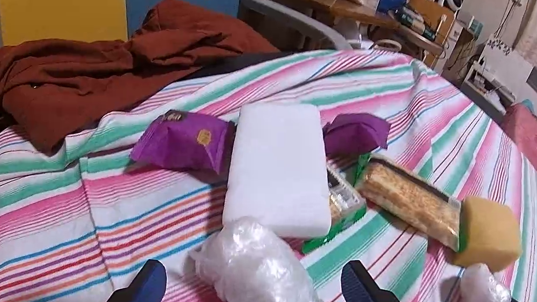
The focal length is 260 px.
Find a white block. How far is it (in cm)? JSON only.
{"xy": [278, 168], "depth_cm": 15.0}
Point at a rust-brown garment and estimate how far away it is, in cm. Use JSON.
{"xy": [100, 78], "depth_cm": 21.0}
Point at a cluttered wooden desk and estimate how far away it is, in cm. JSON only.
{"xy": [409, 18], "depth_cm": 113.8}
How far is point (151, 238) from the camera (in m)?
0.14
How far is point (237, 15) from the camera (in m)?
0.75
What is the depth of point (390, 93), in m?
0.33
